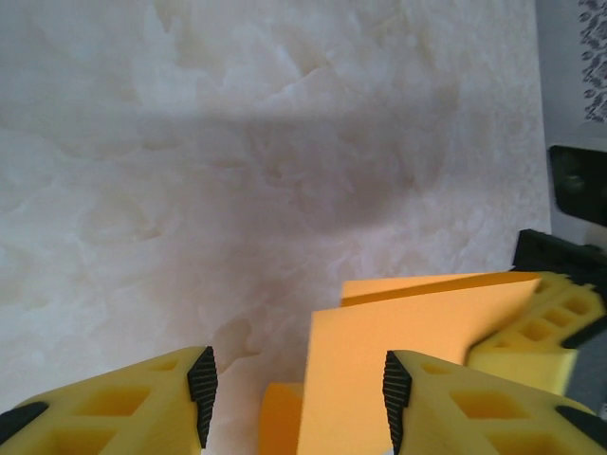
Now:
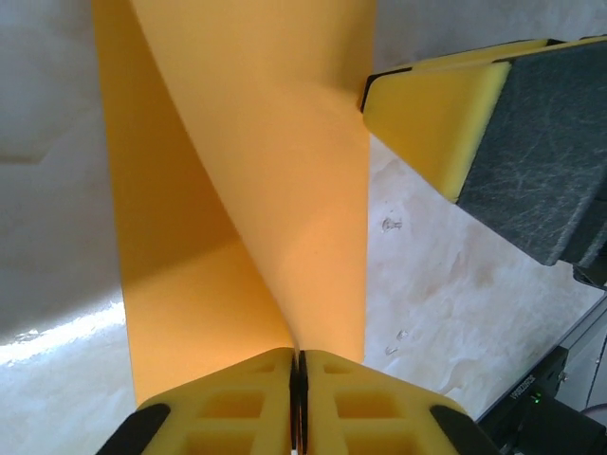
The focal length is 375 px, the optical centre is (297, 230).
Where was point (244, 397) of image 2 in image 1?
on the gripper
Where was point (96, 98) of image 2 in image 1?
[277, 324]
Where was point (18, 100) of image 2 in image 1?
[256, 331]
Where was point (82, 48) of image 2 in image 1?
[274, 307]
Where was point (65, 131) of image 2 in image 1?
[268, 339]
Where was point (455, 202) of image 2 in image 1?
moved
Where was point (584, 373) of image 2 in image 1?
out of view
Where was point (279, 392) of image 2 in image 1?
on the gripper
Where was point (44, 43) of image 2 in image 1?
[264, 309]
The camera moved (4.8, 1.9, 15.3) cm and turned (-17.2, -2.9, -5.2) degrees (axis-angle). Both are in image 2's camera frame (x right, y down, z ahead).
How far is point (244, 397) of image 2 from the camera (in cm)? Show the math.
Same point in image 1: it moves with the camera, so can't triangulate
Depth ~ 7.2 cm
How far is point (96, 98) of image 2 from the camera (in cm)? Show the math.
Same point in image 1: (277, 324)
Lens distortion: small
Corrected for the turn = (277, 324) rotated by (17.2, 2.9, 5.2) degrees = (293, 208)
Shift in x = 293 - 96 = 197 px
Pixels from centre = 293 - 297 = -4 px
Depth = (focal length * move right - pixels from centre * move ahead) / shift = (375 * 4.8 - (-4) * 15.3) / 197 = (1800 - (-61.2)) / 197 = 1861.2 / 197 = 9.4 cm
